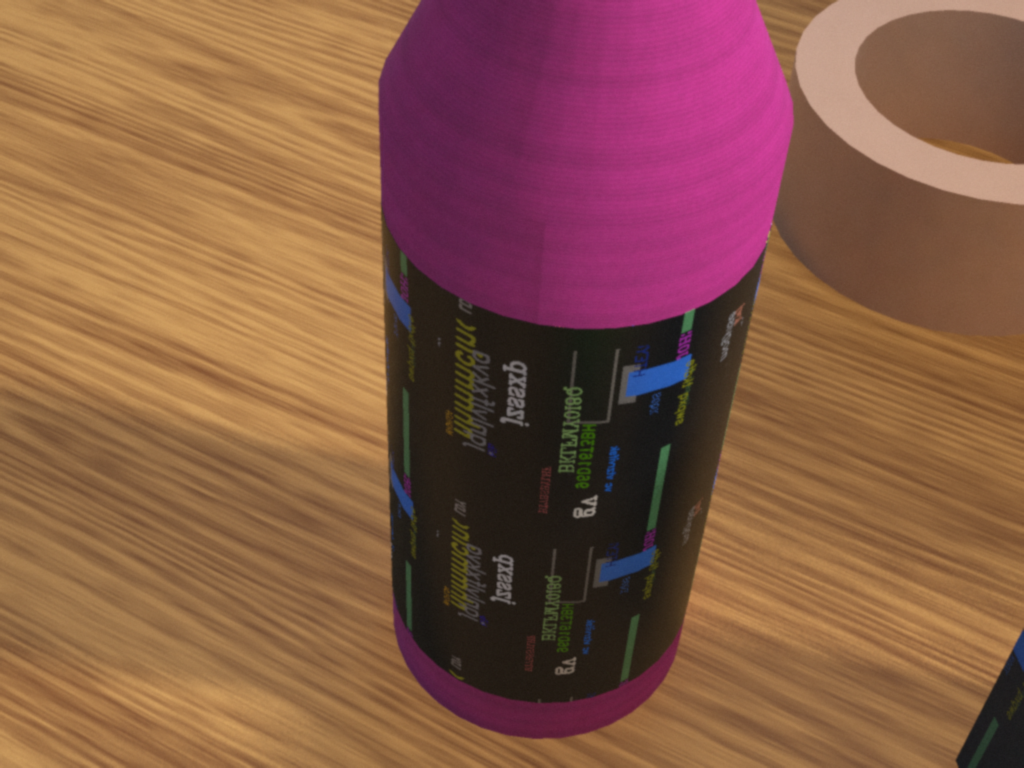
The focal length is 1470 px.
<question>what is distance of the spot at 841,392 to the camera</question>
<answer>400mm</answer>
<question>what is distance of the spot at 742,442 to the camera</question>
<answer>386mm</answer>
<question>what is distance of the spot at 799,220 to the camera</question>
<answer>431mm</answer>
